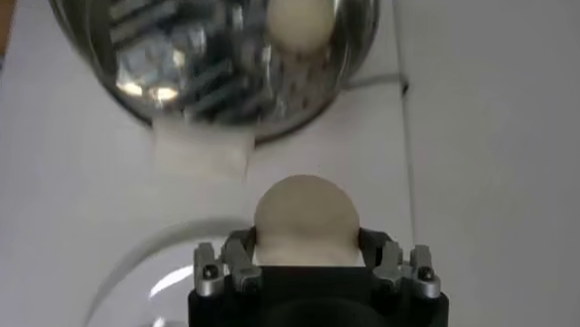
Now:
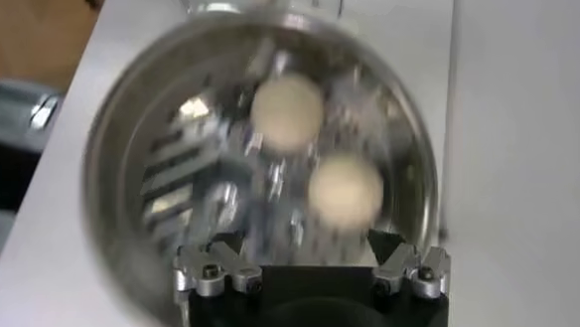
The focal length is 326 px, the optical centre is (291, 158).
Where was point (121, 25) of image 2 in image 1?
out of view
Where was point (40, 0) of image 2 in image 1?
out of view
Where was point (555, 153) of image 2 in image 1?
[487, 36]
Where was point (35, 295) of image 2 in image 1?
[29, 209]
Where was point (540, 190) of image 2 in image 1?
[478, 68]
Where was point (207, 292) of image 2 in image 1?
on the gripper
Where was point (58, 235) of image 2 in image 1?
[40, 154]
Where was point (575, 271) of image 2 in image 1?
[515, 131]
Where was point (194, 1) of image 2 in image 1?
out of view
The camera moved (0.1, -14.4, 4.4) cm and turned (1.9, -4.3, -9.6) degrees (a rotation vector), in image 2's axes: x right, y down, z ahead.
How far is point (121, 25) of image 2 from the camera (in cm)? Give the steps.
Same point in image 1: out of view, so can't triangulate
Depth ≈ 50.6 cm
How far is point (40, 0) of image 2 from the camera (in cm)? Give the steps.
Same point in image 1: out of view, so can't triangulate
Depth ≈ 119.0 cm
